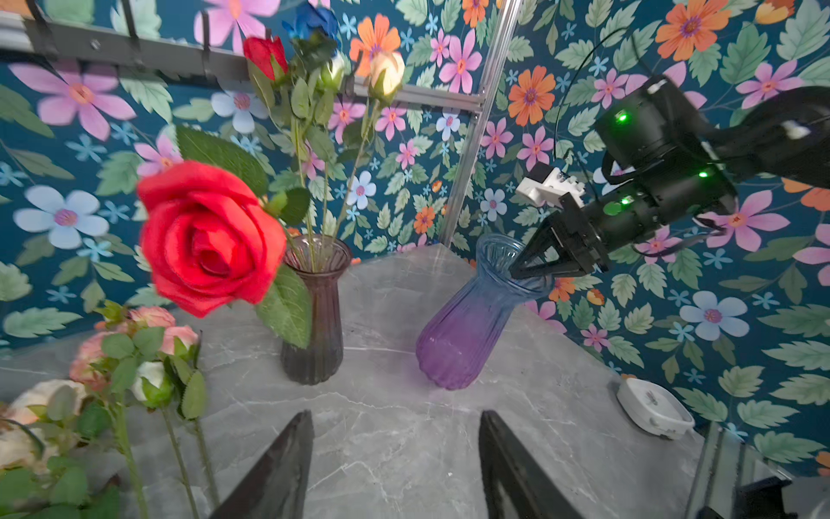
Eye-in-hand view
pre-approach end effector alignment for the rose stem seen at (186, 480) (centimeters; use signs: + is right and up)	(-25.6, -28.5)
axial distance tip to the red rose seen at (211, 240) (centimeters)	5.2
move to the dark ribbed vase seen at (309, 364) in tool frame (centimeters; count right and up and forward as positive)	(-14.3, -25.3, 27.5)
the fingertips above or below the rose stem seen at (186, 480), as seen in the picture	above
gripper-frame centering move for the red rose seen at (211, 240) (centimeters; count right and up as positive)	(-8.1, 4.0)
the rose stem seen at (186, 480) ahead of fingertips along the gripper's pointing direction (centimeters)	13.5
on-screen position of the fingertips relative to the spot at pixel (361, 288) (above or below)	below
